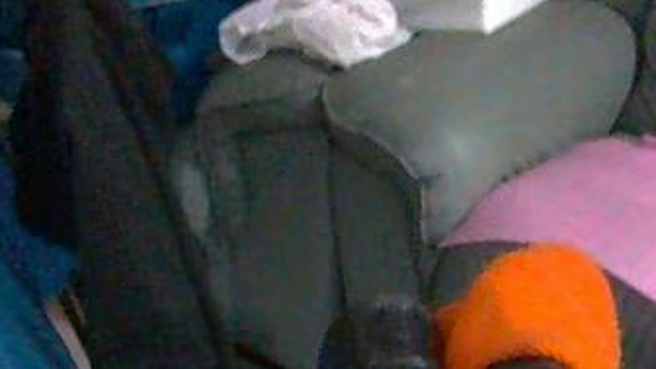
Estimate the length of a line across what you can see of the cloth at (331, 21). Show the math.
True span ~ 22.1 cm
Opposite edges: (227, 18), (399, 24)
Apparent span = sqrt((399 - 227)**2 + (24 - 18)**2) = 172 px
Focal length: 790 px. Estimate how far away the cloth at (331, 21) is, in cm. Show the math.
Depth = focal length * true span / apparent span = 790 * 22.1 / 172 = 101.5 cm
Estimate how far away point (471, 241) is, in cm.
90.3
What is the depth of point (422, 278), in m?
0.996
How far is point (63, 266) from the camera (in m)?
0.678
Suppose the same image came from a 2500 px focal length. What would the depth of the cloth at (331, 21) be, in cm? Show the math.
Depth = focal length * true span / apparent span = 2500 * 22.1 / 172 = 321.2 cm
